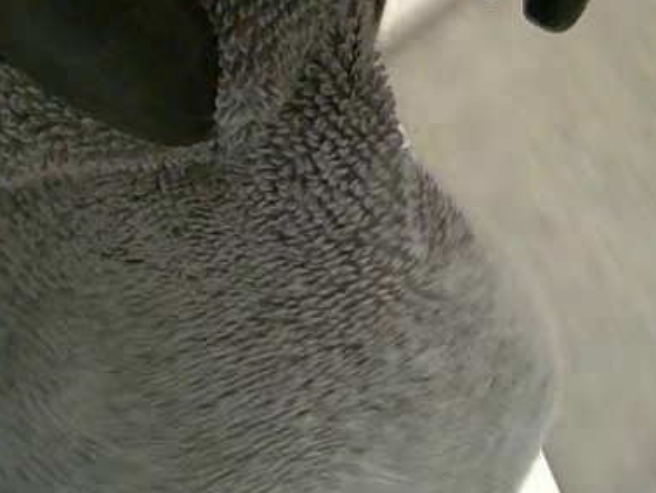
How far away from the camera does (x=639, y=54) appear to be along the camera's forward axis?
0.73 meters

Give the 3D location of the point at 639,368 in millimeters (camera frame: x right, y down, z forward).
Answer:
(281, 109, 650)

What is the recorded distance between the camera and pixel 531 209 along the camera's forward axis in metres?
0.76

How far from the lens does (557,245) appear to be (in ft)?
2.39

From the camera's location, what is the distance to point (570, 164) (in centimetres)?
74.5

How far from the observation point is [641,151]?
2.310 ft

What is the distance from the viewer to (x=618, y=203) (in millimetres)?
702

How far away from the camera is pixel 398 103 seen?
2.987 feet

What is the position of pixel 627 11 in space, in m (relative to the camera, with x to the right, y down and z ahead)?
(0.334, -0.263, 0.758)

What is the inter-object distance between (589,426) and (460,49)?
0.47 metres

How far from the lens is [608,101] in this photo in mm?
739

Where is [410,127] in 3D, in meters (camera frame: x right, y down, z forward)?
(0.107, -0.155, 0.887)

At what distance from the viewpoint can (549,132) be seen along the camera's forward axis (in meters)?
0.77
